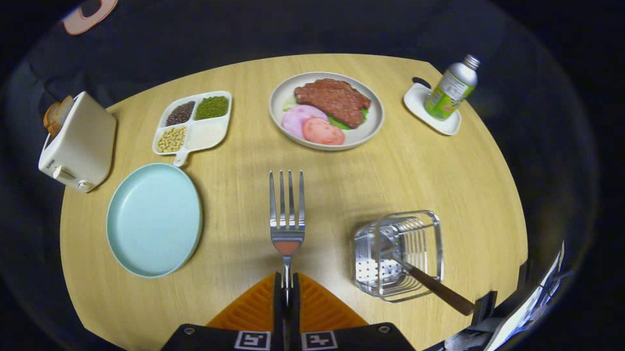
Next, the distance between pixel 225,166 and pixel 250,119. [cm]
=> 11.9
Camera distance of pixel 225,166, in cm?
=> 32.8
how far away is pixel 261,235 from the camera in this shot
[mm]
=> 281
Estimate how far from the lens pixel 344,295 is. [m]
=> 0.246
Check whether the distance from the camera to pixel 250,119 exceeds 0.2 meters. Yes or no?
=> yes
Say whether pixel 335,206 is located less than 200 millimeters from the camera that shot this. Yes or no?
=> no
